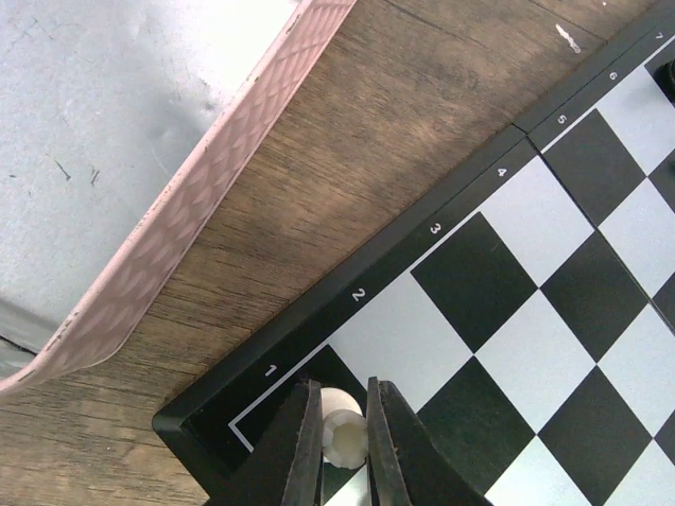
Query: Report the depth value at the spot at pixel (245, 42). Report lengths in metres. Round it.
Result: 0.13
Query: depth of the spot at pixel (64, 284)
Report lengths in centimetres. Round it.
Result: 11
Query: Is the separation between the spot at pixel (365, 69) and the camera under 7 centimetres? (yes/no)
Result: No
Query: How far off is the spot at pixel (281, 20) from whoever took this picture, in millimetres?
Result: 138
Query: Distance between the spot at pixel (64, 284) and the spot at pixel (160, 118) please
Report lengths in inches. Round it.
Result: 2
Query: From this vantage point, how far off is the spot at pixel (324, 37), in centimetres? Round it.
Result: 13
